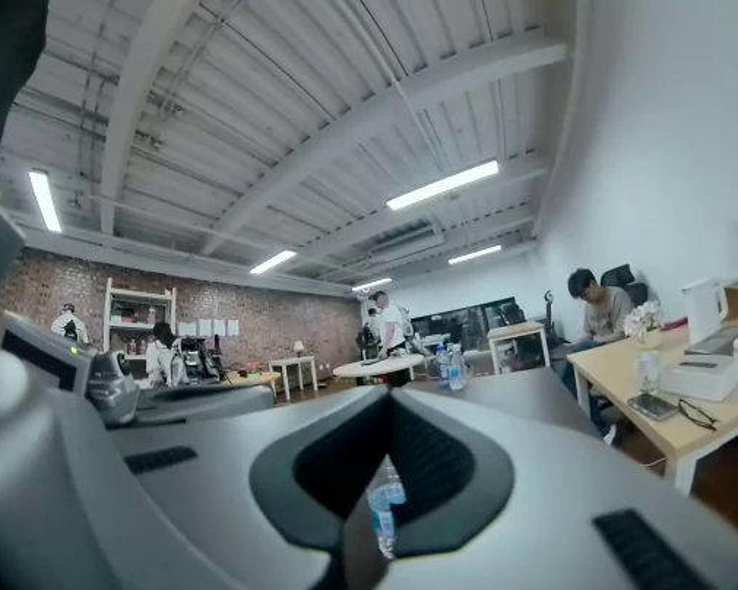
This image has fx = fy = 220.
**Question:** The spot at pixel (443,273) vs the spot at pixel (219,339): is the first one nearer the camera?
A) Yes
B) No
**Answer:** B

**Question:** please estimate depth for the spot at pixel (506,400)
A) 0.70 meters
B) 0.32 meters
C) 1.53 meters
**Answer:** A

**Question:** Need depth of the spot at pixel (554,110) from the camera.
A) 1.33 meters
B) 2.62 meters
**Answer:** A

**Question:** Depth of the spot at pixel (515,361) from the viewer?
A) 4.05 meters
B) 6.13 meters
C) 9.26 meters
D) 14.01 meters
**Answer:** A

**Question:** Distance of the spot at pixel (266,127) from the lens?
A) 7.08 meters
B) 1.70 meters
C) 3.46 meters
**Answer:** B

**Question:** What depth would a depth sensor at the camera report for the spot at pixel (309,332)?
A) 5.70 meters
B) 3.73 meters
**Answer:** A

